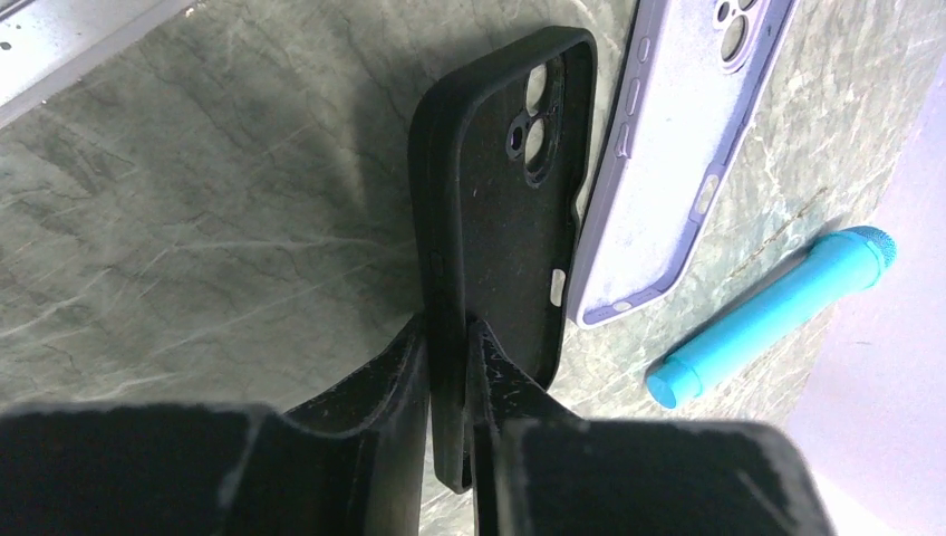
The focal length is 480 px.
How far should the hand move laterally to line up with the black shell at pixel (x=507, y=212)? Answer in a sentence. Measured sideways from the fingers, the position of the black shell at pixel (x=507, y=212) is 1.7 centimeters right.
How far forward is the black shell at pixel (x=507, y=212), measured from the fingertips along where the gripper points? Answer in a sentence. Looking down the gripper's axis, the fingertips are behind the black shell at pixel (x=507, y=212) by 2.8 centimeters.
